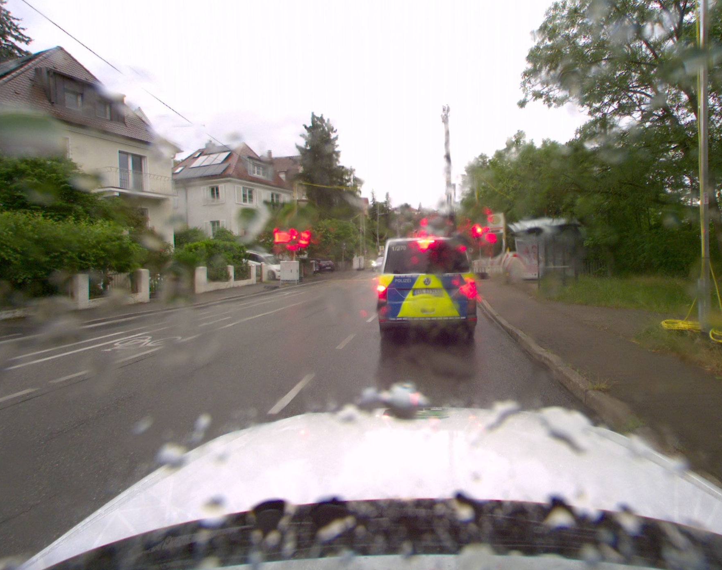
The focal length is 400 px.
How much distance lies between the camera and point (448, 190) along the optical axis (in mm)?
56130

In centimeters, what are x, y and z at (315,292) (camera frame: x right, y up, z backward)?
(-191, -30, -1815)

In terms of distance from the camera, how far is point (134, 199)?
23802 mm

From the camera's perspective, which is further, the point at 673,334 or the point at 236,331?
the point at 236,331

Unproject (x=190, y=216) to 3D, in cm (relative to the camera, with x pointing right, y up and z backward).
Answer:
(-1498, 617, -3769)

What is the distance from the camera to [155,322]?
34.9 feet

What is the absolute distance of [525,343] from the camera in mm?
6363

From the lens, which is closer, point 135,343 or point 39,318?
point 135,343

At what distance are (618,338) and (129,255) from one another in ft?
48.6

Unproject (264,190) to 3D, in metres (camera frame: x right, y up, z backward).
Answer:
(-9.05, 9.08, -39.41)

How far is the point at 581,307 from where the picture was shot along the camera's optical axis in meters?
9.95

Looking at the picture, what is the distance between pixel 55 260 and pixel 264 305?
18.6ft

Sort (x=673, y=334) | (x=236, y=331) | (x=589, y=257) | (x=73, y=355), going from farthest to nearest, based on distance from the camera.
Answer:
(x=589, y=257) → (x=236, y=331) → (x=73, y=355) → (x=673, y=334)

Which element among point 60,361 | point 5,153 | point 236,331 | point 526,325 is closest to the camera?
point 60,361

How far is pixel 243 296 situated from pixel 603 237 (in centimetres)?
1600

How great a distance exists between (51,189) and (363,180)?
172 ft

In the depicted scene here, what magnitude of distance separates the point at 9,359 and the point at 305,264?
24.5 m

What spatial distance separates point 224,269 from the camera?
2075cm

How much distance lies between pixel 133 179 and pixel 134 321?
1494cm

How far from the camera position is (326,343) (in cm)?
762

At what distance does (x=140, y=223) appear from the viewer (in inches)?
894

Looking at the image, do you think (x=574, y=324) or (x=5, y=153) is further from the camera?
(x=5, y=153)

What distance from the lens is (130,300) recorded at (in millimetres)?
14749
